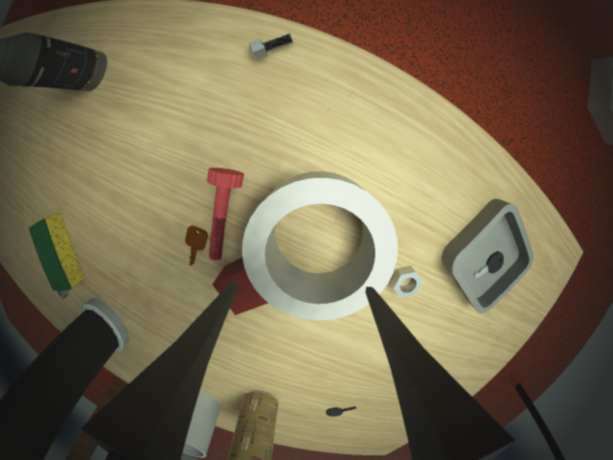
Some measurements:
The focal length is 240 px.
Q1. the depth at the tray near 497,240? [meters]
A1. 0.201 m

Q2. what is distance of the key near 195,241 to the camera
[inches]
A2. 8.3 in

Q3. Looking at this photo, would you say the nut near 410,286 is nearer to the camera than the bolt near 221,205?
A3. no

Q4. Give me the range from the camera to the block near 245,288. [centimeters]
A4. 18.8 cm

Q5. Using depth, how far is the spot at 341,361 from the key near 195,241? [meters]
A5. 0.214 m

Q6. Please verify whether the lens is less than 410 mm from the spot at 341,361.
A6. yes

